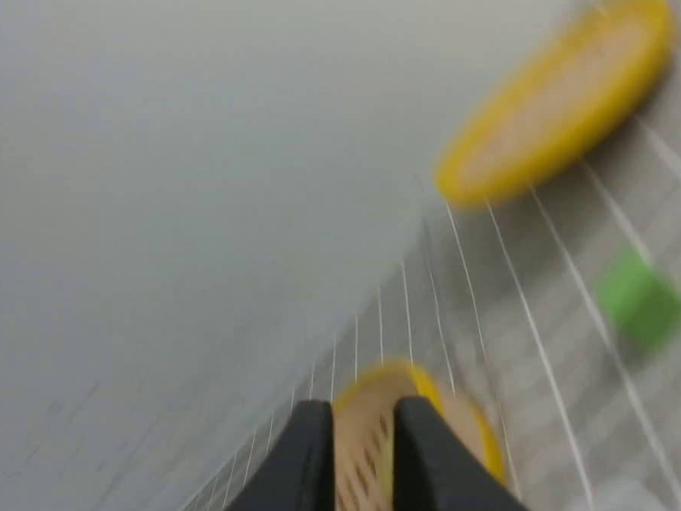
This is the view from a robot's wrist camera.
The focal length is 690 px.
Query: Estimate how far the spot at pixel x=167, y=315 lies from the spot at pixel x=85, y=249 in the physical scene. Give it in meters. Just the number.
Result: 0.105
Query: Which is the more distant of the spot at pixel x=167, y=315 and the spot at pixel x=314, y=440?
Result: spot at pixel x=167, y=315
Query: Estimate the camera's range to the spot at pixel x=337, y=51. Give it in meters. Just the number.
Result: 0.632
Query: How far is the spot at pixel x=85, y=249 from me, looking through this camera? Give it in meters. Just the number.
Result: 0.676
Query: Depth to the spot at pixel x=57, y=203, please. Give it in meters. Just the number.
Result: 0.655
